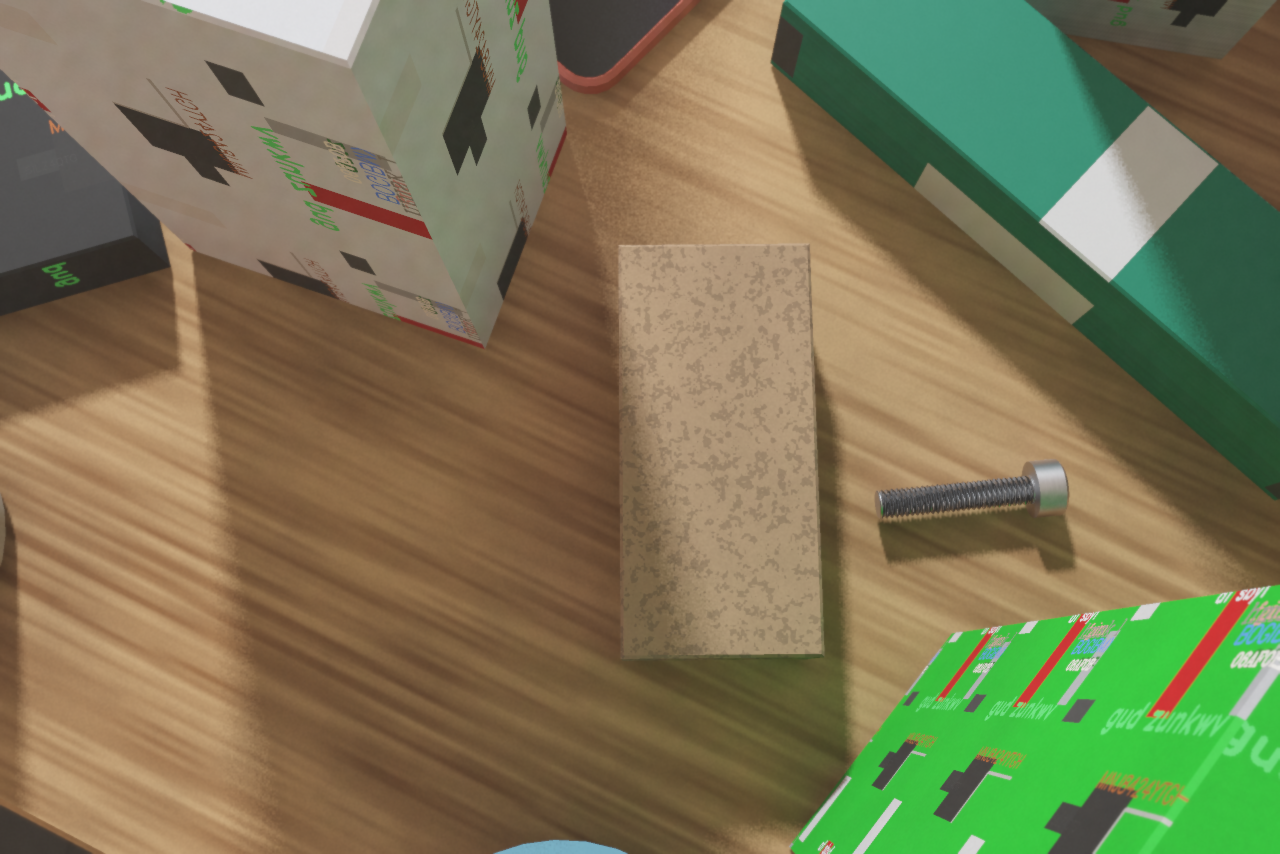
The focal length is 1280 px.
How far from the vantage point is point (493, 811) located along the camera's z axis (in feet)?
1.095

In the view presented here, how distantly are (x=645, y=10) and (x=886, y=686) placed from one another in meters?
0.202

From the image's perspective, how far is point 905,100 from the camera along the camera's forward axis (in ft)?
1.095

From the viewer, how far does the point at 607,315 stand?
0.360 meters

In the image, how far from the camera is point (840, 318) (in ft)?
1.179

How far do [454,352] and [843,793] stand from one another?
157mm

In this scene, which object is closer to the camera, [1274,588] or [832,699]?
[1274,588]

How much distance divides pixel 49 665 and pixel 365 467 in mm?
98

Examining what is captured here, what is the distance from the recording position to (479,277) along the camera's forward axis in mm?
321

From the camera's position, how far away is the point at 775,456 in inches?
12.46

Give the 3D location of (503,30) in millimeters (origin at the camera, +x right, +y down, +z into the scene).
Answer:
(-29, -83, 268)

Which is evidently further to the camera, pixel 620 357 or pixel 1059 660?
pixel 620 357

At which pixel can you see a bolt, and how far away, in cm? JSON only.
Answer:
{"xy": [1027, 489], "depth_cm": 33.9}

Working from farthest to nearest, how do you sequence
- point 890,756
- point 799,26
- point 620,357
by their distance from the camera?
point 799,26 > point 620,357 > point 890,756

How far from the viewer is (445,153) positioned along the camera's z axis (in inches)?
10.09

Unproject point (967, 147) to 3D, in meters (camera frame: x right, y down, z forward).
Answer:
(0.085, -0.072, 0.331)

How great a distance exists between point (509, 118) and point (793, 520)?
4.63 inches

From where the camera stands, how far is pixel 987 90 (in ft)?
1.097
